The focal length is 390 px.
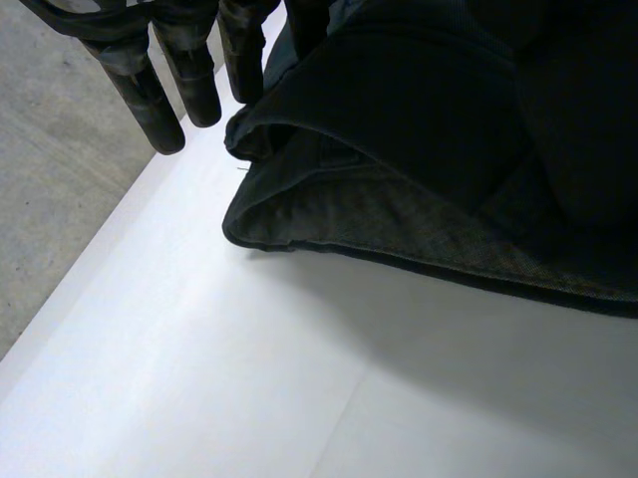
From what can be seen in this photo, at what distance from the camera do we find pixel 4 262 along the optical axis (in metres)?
0.495

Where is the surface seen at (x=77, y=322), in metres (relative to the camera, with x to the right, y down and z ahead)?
(-0.220, 0.073, 0.352)

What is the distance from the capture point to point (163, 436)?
172mm

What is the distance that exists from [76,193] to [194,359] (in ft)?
1.494

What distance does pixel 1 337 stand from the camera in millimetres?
502

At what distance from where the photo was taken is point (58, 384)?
0.293 meters

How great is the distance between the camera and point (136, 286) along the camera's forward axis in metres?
0.299

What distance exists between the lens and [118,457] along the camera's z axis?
18.5 cm

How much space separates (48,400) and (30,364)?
124 mm

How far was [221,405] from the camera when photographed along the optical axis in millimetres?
163

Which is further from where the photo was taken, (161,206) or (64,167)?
(64,167)

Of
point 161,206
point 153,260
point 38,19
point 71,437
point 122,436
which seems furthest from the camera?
point 38,19

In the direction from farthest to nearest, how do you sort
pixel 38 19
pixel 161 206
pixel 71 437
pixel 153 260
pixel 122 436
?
pixel 38 19
pixel 161 206
pixel 153 260
pixel 71 437
pixel 122 436

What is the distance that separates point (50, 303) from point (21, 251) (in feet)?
0.264

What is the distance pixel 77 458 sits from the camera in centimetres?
21.1

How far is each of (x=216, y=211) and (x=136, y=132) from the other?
38.1cm

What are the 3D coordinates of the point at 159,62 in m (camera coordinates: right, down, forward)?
(-0.237, -0.266, 0.572)

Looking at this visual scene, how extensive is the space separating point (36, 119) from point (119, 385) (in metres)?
0.439

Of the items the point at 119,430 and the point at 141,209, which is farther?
the point at 141,209

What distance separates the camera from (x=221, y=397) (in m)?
0.166

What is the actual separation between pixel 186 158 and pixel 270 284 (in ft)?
0.909

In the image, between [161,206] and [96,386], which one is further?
[161,206]

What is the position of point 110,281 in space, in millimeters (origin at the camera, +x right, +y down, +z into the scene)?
(-191, 35, 354)
